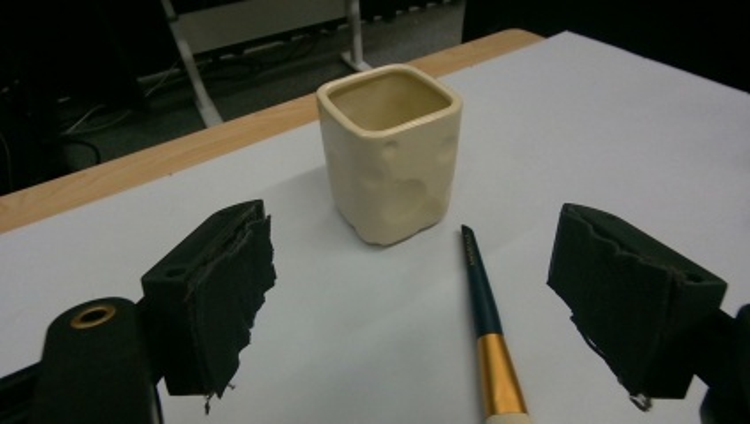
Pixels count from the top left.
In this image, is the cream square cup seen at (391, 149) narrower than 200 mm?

yes

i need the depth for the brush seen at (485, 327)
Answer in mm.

It's 234 mm away.

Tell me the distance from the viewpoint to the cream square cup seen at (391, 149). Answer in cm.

I'd say 23.2 cm.

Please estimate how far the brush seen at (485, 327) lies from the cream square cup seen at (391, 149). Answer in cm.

Roughly 12.3 cm.

